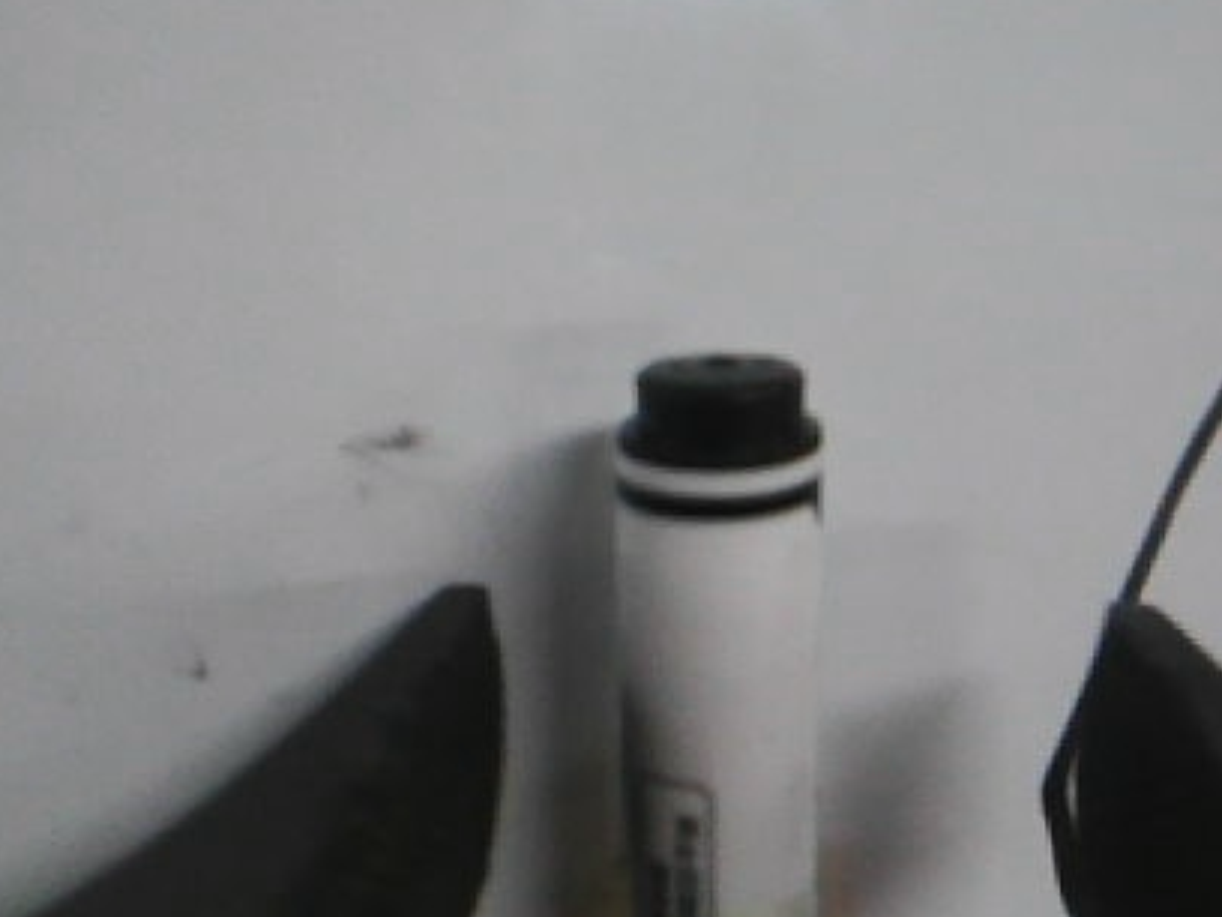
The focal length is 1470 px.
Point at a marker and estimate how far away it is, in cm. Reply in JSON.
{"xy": [717, 448], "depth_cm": 10.6}
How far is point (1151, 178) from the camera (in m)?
0.138
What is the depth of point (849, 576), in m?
0.137
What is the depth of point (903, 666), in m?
0.141
